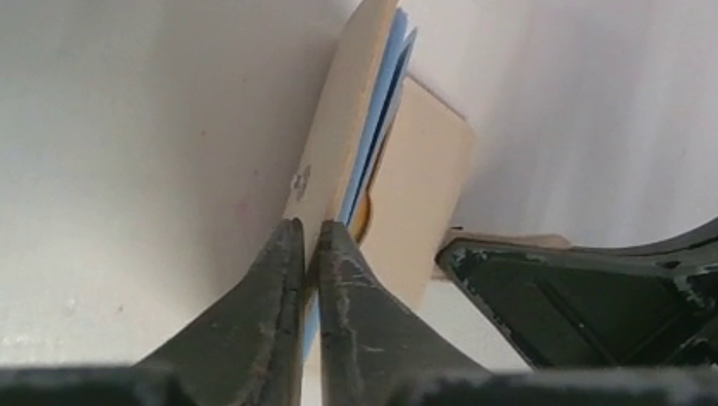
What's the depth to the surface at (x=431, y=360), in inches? 3.3 in
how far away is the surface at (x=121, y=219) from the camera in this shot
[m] 0.182 m
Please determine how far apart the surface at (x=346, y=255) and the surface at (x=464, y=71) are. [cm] 17.9 cm
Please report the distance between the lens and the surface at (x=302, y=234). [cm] 13.9 cm
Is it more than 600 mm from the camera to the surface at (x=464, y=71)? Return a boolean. false
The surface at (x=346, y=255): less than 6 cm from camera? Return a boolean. false
